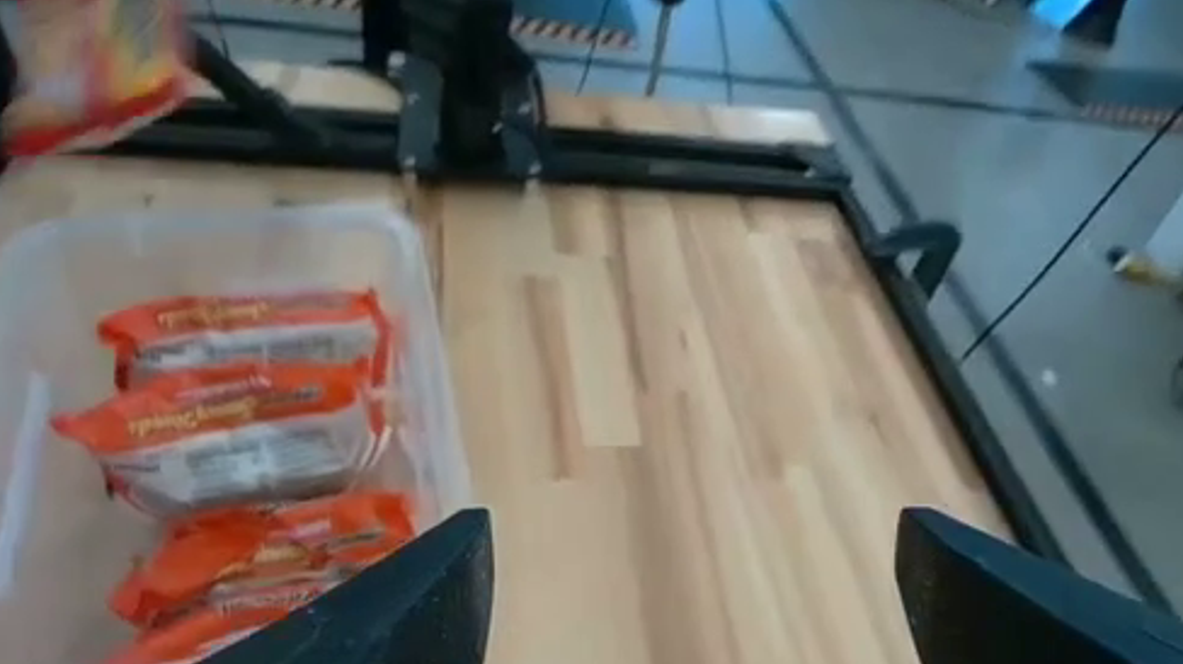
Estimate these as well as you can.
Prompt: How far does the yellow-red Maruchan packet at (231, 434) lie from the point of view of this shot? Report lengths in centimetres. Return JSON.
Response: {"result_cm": 37.5}

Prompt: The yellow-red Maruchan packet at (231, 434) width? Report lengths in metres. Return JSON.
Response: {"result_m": 0.065}

